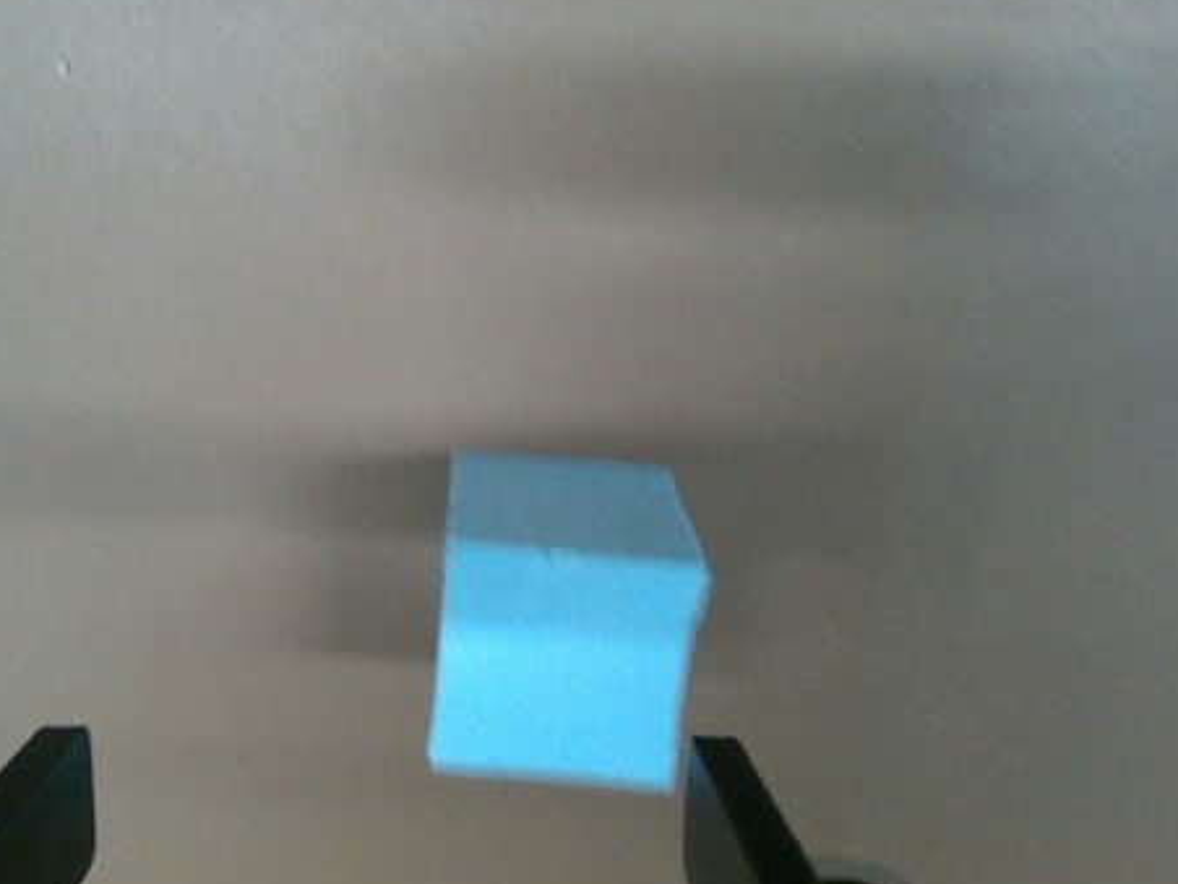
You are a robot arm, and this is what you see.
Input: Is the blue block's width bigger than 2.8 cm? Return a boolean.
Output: True
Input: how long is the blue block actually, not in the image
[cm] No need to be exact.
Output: Along its longest axis, the blue block measures 8 cm.
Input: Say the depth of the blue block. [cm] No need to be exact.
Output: The blue block sits 22 cm from the camera.
